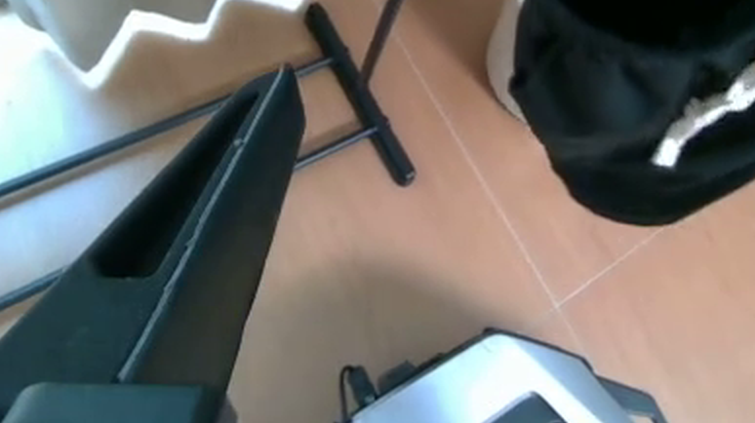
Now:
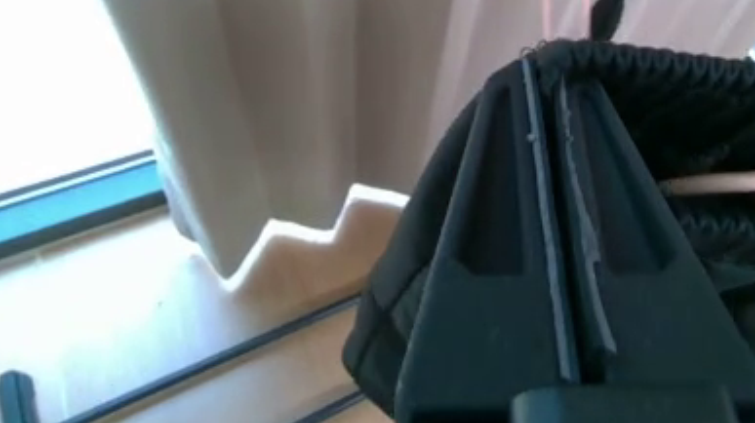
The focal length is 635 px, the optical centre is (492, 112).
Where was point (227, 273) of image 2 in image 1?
[86, 70]
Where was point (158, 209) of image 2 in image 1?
[0, 0]
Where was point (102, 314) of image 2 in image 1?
out of view
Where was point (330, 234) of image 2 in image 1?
[203, 30]
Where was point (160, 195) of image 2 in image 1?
out of view
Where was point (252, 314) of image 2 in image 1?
[121, 111]
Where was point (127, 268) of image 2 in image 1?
out of view
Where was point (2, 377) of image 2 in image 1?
out of view
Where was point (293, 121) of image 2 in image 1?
out of view
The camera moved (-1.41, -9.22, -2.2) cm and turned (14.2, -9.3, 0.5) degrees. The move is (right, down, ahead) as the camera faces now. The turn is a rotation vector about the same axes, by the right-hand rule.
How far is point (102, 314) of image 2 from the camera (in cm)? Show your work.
In image 1: out of view, so can't triangulate
Depth by eye ≈ 113.3 cm
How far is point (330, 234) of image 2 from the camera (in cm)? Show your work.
In image 1: (203, 30)
Lens distortion: small
With the camera's turn undone = (203, 30) rotated by (-14.2, 9.3, -0.5) degrees = (320, 191)
Shift in y = 191 − 234 = -43 px
Pixels from centre = 191 − 112 = 79 px
Depth = (focal length × move down − pixels from centre × move ahead) / shift = (635 × (-9.22) − 79 × (-2.2)) / (-43) = (-5854.7 − (-173.8)) / (-43) = -5680.9 / (-43) = 132.1 cm
